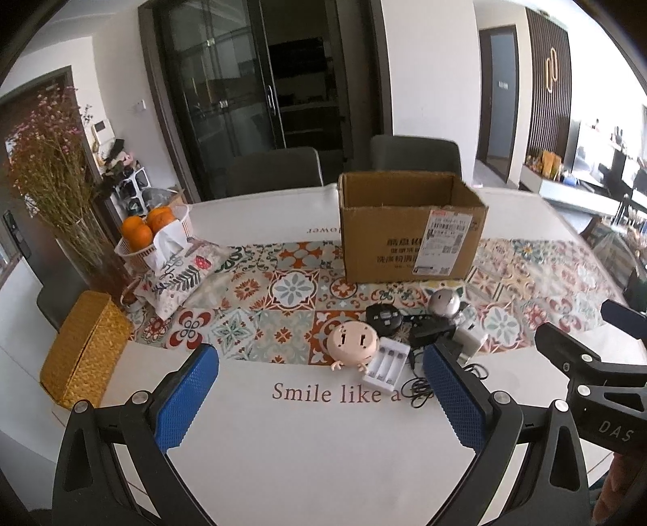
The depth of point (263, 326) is 16 in.
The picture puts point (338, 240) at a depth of 22 in.
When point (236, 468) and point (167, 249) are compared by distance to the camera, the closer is point (236, 468).
